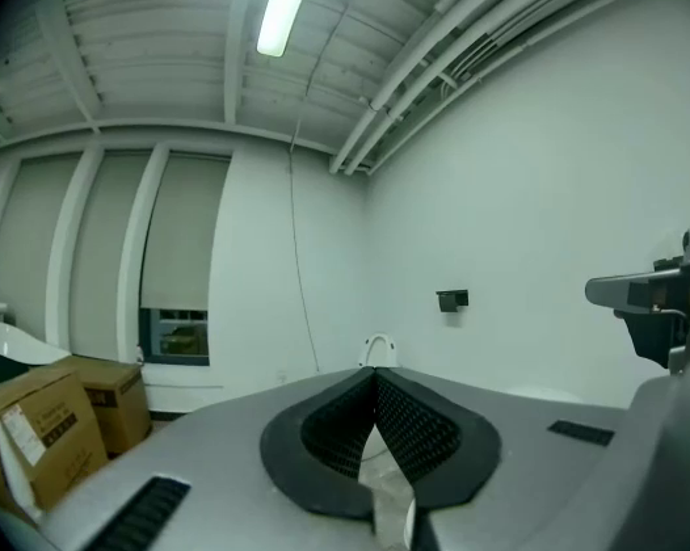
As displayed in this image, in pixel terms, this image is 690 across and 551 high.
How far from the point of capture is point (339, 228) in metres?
2.050

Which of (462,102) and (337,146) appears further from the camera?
(337,146)

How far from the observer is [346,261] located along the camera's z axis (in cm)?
203.5

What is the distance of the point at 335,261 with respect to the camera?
6.522ft

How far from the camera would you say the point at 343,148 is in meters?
1.730

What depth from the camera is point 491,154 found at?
900 mm

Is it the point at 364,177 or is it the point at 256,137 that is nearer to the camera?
the point at 256,137

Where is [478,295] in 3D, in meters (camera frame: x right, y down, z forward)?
(0.787, 0.127, 1.020)

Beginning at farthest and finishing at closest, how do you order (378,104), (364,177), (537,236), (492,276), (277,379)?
(364,177)
(277,379)
(378,104)
(492,276)
(537,236)

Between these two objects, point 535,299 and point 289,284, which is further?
point 289,284

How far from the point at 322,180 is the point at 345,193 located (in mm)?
298

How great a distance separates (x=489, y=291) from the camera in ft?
3.117

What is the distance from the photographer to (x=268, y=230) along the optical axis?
177.2 centimetres

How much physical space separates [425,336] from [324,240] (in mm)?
1289

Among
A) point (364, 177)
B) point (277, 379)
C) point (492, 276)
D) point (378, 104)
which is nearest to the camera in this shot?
point (492, 276)

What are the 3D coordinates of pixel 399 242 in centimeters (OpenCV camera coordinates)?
(48.1, -29.9, 170.1)

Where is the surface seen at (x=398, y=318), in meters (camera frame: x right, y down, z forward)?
(0.462, 0.380, 1.683)

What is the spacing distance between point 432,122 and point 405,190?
654mm

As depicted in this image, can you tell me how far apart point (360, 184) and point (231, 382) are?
240.4 centimetres

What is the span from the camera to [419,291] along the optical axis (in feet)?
4.814

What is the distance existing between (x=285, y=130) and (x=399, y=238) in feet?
5.367

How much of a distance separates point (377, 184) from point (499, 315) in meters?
1.789

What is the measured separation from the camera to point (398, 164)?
5.741 ft
